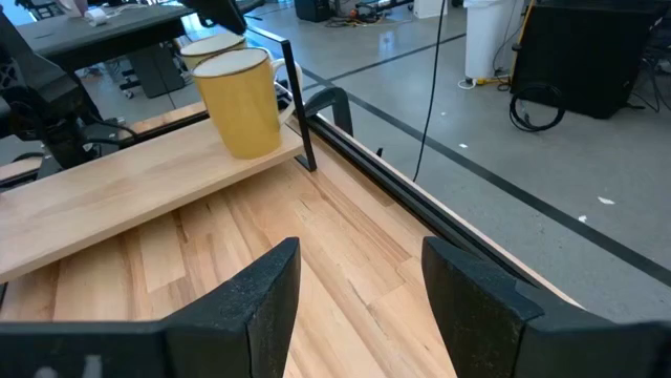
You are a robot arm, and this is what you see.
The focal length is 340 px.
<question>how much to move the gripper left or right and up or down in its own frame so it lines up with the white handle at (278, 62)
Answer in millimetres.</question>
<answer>78 mm to the left, 56 mm up</answer>
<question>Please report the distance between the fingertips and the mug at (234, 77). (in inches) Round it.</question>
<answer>About 13 in</answer>
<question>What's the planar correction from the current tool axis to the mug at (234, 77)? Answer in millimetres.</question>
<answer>121 mm to the left, 41 mm up</answer>
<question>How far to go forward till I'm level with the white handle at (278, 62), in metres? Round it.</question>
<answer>About 0.35 m</answer>
